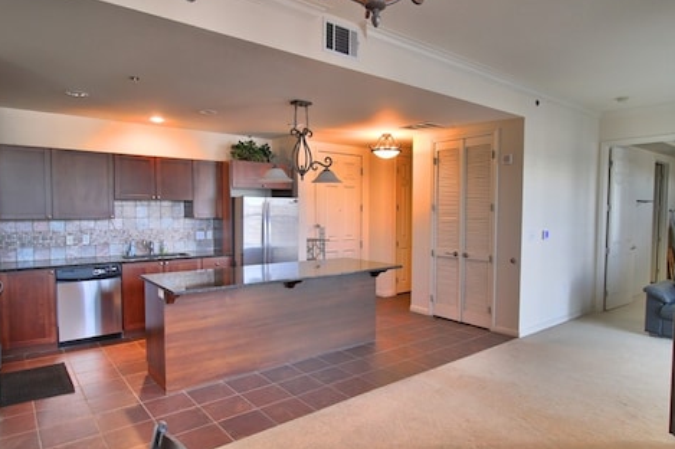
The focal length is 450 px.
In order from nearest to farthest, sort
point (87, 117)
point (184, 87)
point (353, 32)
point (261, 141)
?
point (353, 32) → point (184, 87) → point (87, 117) → point (261, 141)

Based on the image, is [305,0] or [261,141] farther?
[261,141]

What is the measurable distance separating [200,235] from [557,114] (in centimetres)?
489

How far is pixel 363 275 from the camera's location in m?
4.85

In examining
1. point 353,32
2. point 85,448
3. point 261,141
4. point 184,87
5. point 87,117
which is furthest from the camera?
point 261,141

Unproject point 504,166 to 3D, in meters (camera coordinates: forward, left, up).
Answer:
(5.23, -1.97, 0.68)

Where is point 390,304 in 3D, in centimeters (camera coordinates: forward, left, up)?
(686, -84, -125)

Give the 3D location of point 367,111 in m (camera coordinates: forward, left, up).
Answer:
(4.67, -0.32, 1.17)

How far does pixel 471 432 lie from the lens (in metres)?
2.87

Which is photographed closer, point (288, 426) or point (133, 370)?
point (288, 426)

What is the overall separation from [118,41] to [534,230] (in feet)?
14.8

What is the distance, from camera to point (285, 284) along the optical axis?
13.6ft

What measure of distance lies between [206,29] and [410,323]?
4.24m

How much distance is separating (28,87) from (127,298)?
7.62 ft

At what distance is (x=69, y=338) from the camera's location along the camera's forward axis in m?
4.78

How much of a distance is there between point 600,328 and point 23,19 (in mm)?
6208

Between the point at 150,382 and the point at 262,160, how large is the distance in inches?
133

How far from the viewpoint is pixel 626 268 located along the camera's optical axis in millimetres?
6707

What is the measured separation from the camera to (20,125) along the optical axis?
493 cm

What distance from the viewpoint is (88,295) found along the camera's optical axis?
4.85m

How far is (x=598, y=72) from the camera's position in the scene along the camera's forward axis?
432 centimetres

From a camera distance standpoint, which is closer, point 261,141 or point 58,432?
point 58,432

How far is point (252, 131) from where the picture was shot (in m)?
6.09
